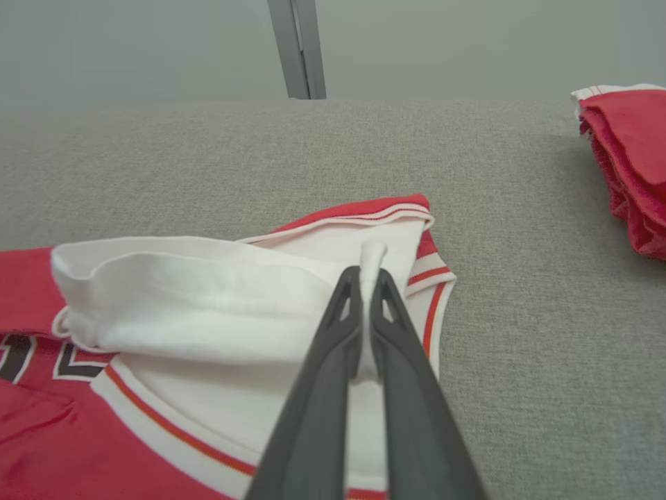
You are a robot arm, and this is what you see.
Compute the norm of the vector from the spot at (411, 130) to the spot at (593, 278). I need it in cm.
About 18.0 cm
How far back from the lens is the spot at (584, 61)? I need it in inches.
About 20.7 in
